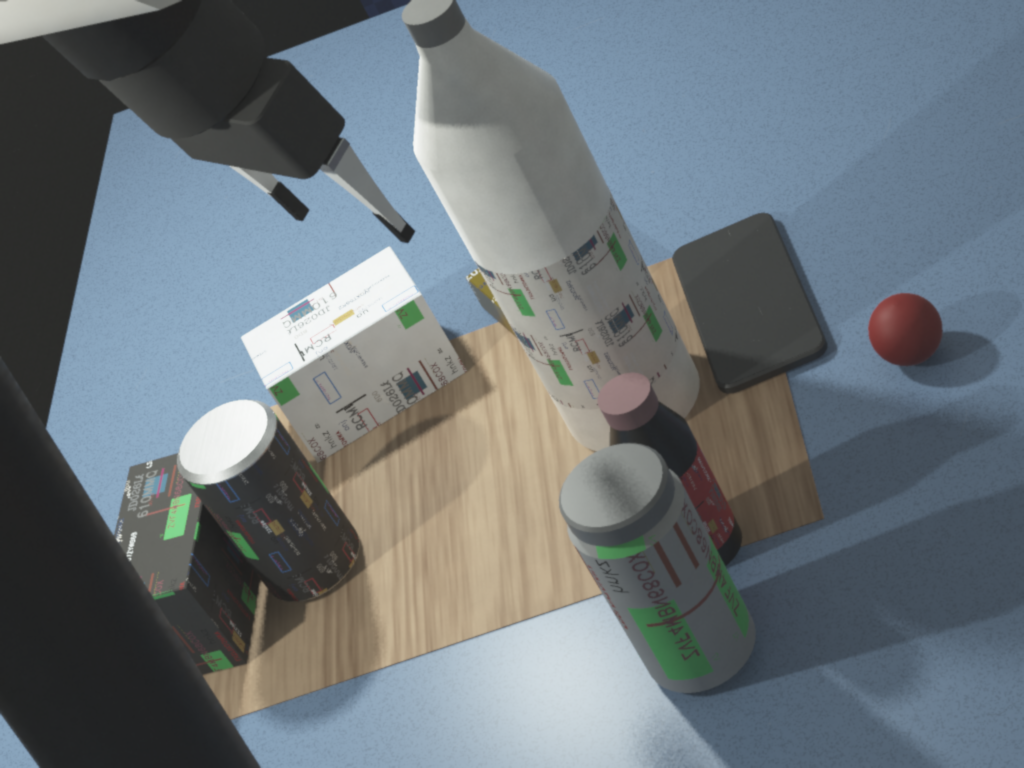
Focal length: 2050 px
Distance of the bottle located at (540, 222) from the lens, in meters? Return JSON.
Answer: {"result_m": 1.13}
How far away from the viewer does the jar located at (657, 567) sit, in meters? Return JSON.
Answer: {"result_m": 1.03}
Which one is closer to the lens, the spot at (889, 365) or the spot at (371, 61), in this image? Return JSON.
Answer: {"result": "spot at (889, 365)"}
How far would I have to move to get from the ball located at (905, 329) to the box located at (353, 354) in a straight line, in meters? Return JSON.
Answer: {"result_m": 0.36}
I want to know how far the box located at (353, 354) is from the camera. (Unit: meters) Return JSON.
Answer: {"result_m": 1.32}
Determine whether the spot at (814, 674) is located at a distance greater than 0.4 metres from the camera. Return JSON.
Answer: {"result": true}
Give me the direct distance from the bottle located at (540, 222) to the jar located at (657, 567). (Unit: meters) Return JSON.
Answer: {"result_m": 0.22}
